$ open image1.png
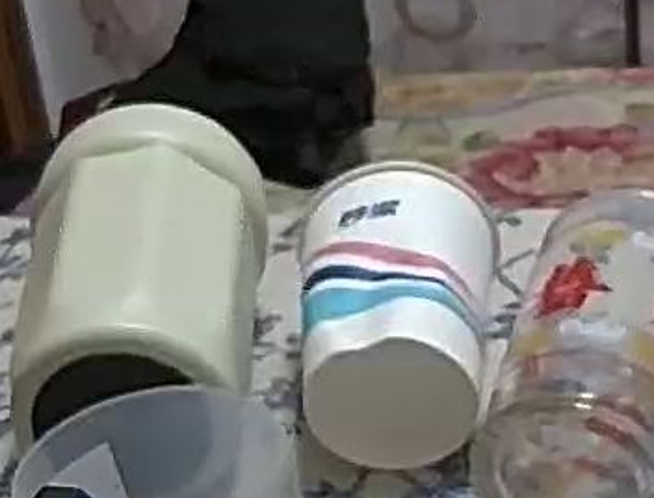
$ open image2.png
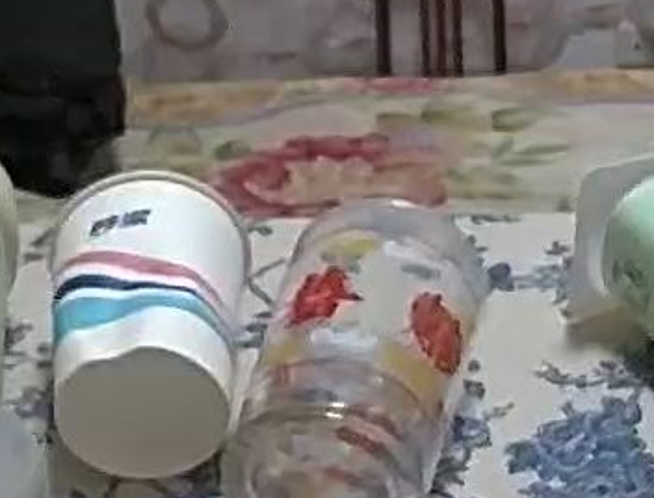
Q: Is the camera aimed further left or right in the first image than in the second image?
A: Left
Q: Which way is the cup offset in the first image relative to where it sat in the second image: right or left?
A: Right
